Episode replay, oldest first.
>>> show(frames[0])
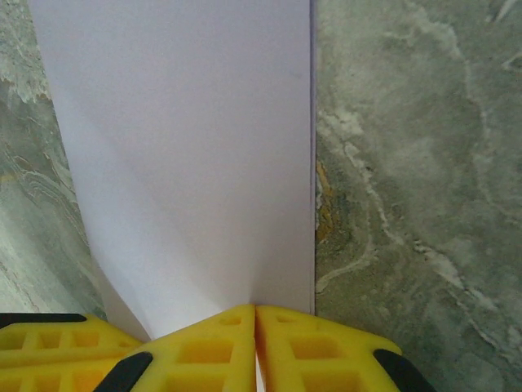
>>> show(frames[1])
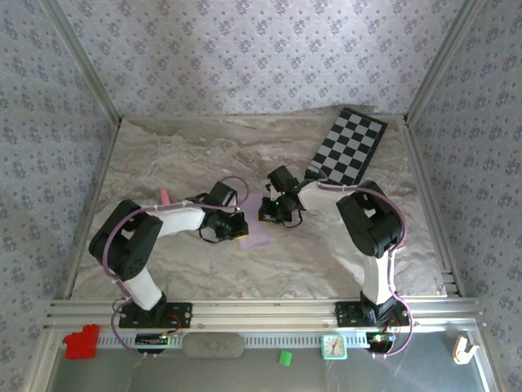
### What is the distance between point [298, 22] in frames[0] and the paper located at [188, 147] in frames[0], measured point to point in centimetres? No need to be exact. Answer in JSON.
{"answer_cm": 4}

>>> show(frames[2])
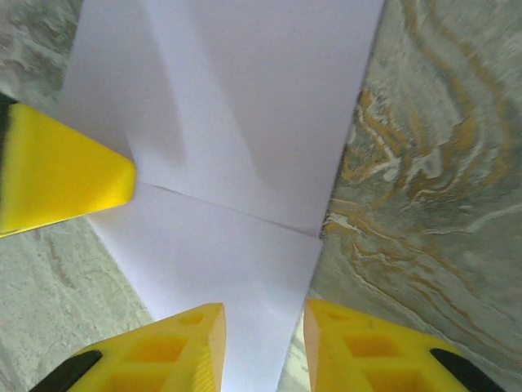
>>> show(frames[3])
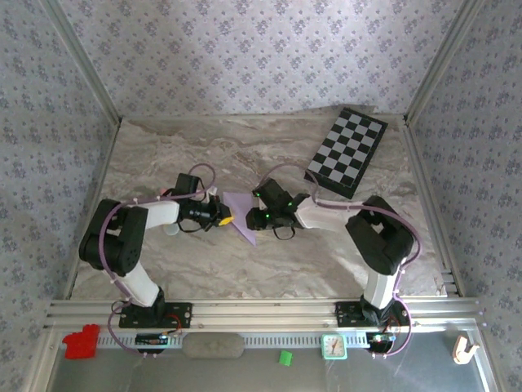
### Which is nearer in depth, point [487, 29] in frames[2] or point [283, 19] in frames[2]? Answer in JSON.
{"answer": "point [487, 29] in frames[2]"}

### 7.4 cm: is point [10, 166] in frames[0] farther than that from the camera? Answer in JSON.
{"answer": true}

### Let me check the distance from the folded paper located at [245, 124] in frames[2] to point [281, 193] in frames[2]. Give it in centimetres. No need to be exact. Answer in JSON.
{"answer_cm": 3}

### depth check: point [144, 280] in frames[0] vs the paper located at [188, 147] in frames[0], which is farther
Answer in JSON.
{"answer": "point [144, 280] in frames[0]"}

